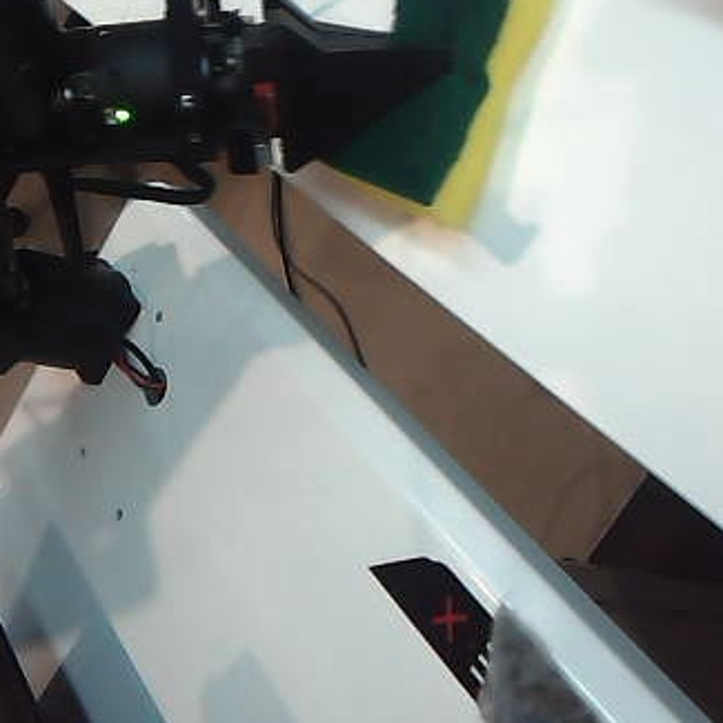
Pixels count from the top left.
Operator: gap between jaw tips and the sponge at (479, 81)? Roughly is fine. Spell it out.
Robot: Thirty-four centimetres
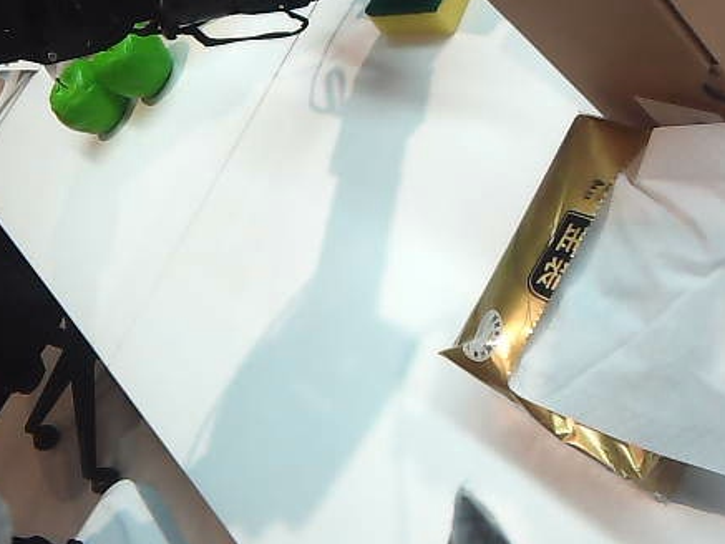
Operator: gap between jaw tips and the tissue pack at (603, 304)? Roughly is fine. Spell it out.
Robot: Twenty-four centimetres
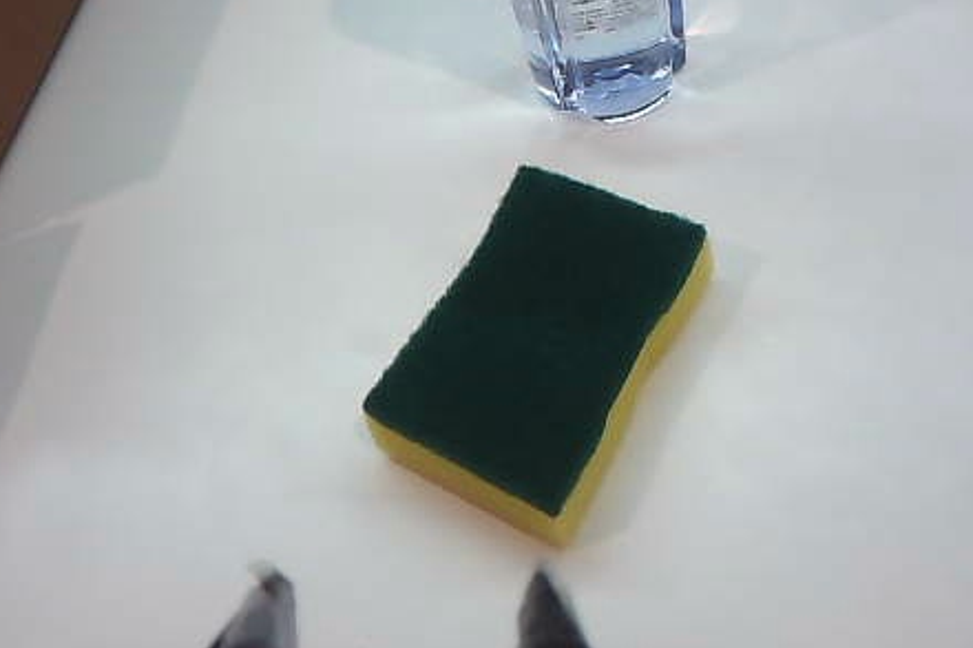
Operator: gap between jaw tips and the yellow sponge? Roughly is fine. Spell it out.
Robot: Twenty-one centimetres
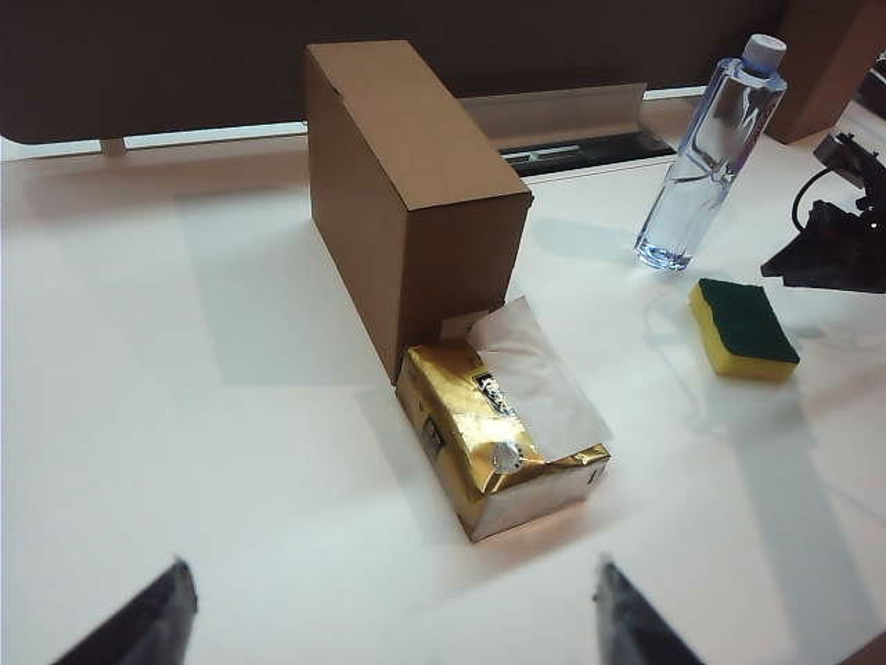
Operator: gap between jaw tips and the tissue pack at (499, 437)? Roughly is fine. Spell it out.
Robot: Thirty-two centimetres
